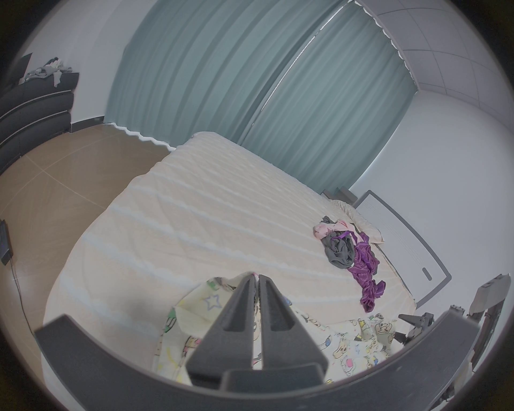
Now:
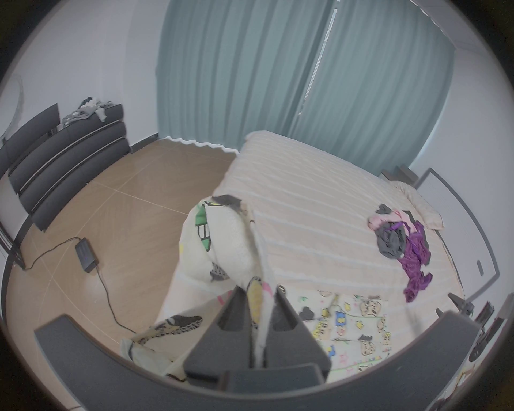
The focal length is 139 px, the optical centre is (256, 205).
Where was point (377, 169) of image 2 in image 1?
[319, 188]
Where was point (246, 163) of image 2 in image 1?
[184, 154]
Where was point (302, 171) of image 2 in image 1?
[246, 173]
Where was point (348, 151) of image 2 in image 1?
[294, 167]
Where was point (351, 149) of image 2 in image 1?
[296, 166]
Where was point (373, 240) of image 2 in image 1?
[321, 249]
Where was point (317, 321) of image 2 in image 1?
hidden
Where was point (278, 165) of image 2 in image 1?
[221, 163]
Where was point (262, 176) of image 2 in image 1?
[199, 168]
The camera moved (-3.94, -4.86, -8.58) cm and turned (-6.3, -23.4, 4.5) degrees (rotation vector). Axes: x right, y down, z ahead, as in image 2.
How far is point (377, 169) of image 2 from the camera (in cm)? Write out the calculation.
Same point in image 1: (319, 188)
Lens distortion: too large to triangulate
Estimated depth ≈ 142.3 cm
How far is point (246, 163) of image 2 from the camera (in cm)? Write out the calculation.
Same point in image 1: (184, 154)
Lens distortion: too large to triangulate
Estimated depth ≈ 60.4 cm
